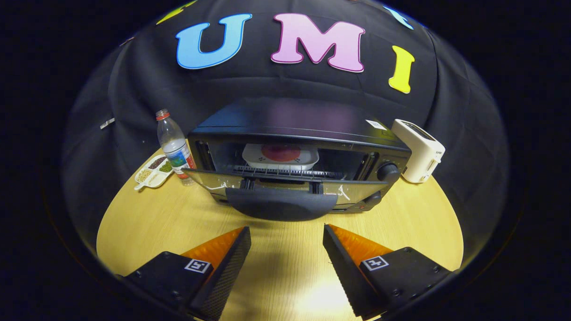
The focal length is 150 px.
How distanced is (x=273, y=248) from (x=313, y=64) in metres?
0.667

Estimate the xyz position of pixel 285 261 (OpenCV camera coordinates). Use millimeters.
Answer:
(-1, 183, 188)

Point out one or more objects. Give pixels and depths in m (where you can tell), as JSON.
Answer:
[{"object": "round control knob", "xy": [387, 171], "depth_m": 0.163}, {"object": "small white divided dish", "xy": [153, 173]}, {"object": "pale wooden table", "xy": [283, 283]}, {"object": "white pop-up toaster", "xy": [418, 149]}, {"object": "broad dark handle", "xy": [280, 203]}, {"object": "wire rack", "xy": [283, 171]}]

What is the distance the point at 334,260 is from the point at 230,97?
666 millimetres

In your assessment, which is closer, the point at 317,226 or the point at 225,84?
the point at 317,226

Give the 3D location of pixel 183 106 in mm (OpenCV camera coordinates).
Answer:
(-484, -298, 547)

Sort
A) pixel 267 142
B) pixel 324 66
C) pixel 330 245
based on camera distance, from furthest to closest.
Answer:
pixel 324 66, pixel 267 142, pixel 330 245

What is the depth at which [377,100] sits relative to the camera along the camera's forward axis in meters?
0.558

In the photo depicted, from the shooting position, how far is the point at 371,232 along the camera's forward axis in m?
0.230

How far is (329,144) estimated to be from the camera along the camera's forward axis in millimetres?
158

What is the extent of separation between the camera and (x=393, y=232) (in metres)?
0.223

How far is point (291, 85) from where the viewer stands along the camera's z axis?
53.1 cm

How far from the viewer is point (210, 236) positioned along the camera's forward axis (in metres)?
0.209

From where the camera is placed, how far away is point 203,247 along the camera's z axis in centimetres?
8.7

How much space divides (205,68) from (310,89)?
1.507 ft

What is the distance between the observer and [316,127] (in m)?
0.182

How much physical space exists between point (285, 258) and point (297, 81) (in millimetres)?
633

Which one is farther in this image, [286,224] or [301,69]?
[301,69]
